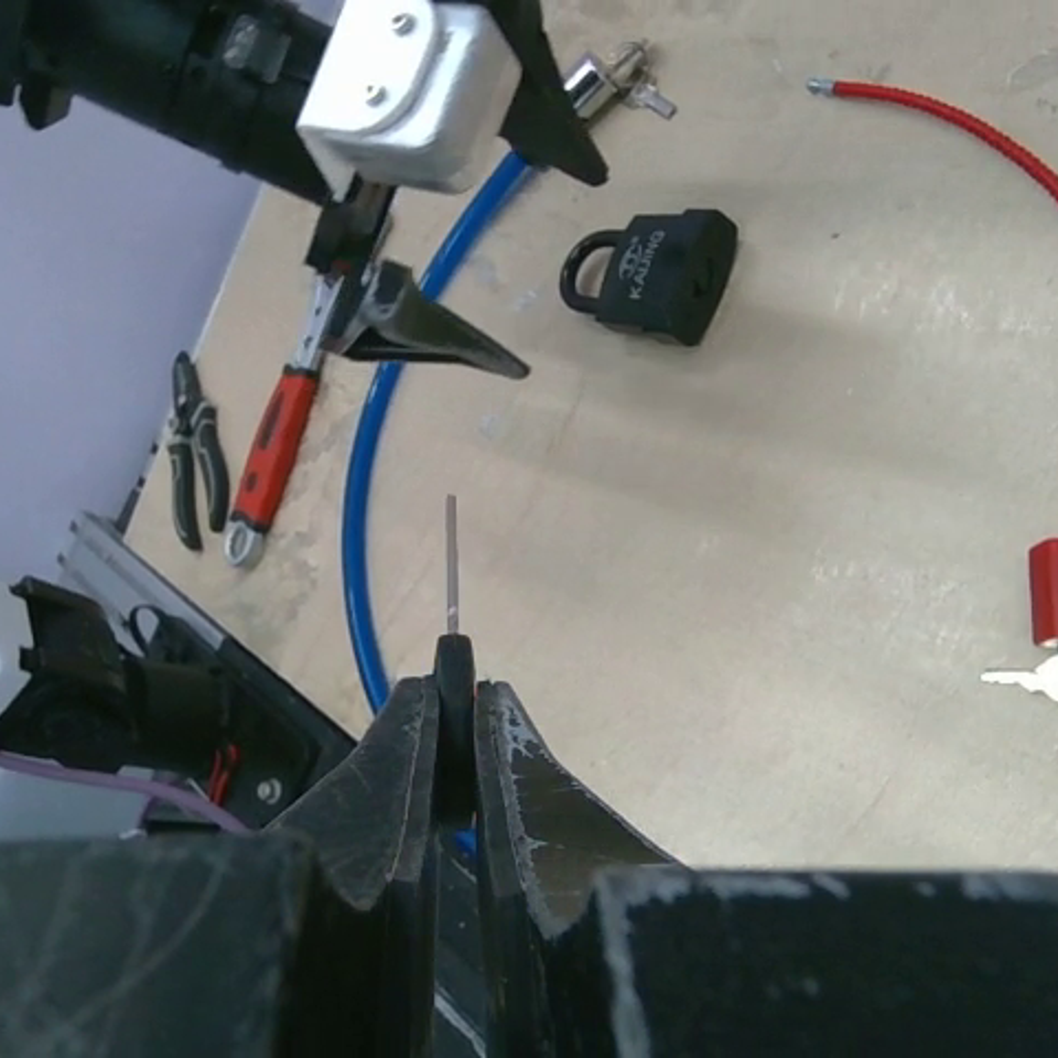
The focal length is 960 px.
Exceeds 25 mm in width: the black padlock seen at 673,252?
=> Yes
please estimate depth for the black padlock seen at 673,252
=> Approx. 407 mm
